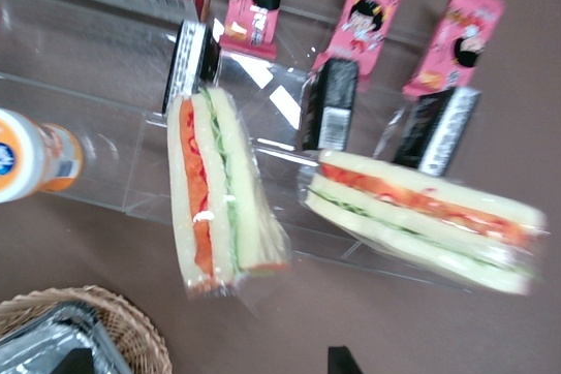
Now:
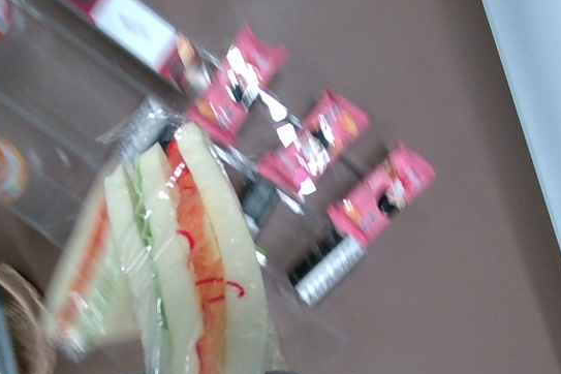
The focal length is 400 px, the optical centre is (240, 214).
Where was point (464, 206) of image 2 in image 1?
[542, 37]
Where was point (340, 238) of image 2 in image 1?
[444, 93]
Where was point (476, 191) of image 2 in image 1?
[551, 15]
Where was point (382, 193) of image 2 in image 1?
[457, 46]
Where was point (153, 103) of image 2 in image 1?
[186, 23]
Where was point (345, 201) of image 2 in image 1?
[420, 75]
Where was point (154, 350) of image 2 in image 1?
moved
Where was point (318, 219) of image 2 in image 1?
[389, 113]
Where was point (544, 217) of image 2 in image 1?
out of view
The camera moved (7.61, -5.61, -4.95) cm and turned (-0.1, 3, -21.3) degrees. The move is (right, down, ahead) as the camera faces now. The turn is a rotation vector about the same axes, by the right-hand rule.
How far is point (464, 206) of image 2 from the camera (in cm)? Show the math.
In image 1: (542, 37)
Lens distortion: small
With the camera's turn undone = (542, 37) rotated by (0.1, -3, 21.3) degrees = (552, 157)
Disparity in x = 552 − 464 = 88 px
Pixels from centre = 552 − 240 = 312 px
Depth = (focal length × move right − pixels from centre × move ahead) / disparity = (400 × 7.61 − 312 × (-4.95)) / 88 = (3044 − (-1544.4)) / 88 = 4588.4 / 88 = 52.1 cm
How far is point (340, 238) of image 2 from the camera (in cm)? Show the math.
In image 1: (444, 93)
Lens distortion: small
With the camera's turn undone = (444, 93) rotated by (0.1, -3, 21.3) degrees = (448, 172)
Disparity in x = 448 − 340 = 108 px
Pixels from centre = 448 − 240 = 208 px
Depth = (focal length × move right − pixels from centre × move ahead) / disparity = (400 × 7.61 − 208 × (-4.95)) / 108 = (3044 − (-1029.6)) / 108 = 4073.6 / 108 = 37.7 cm
